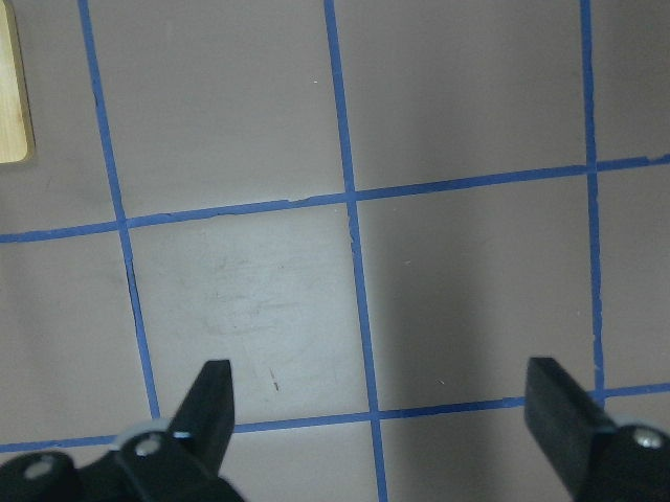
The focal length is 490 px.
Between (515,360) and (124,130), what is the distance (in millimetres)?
465

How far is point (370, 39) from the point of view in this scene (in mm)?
467

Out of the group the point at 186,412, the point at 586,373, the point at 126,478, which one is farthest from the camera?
the point at 586,373

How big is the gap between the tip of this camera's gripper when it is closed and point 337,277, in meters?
0.347

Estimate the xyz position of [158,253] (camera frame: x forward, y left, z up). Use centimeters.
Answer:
(50.7, 19.1, -0.4)

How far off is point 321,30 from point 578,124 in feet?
0.864

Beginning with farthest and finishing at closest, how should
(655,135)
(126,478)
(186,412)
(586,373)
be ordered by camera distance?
(586,373), (655,135), (186,412), (126,478)

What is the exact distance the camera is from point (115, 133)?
48.9 centimetres

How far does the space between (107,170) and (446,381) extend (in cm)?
41.2

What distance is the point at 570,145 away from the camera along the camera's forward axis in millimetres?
477

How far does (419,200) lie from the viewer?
1.609 feet

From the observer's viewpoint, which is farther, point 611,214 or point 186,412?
point 611,214

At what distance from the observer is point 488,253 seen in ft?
1.630

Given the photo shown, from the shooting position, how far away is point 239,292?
0.511 meters

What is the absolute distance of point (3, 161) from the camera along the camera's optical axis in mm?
490

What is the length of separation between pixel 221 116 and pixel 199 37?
0.252ft

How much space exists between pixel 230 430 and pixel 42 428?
0.520 meters

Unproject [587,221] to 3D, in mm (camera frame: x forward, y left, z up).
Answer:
(489, -244, 28)

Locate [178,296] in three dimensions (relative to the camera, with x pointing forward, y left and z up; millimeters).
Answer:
(514, 173, -49)

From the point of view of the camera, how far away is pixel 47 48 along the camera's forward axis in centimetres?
47.7

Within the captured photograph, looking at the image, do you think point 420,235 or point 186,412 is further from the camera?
point 420,235

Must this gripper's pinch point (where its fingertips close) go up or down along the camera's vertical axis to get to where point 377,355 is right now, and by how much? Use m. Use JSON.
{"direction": "down", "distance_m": 0.073}

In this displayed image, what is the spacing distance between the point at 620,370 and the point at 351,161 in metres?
0.357

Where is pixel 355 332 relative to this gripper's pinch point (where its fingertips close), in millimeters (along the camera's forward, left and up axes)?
(355, -1, -48)

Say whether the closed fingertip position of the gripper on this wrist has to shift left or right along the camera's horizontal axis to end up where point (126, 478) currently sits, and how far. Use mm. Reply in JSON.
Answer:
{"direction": "left", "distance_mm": 51}

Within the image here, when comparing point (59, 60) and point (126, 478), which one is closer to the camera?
point (126, 478)

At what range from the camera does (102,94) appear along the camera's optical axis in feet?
1.584
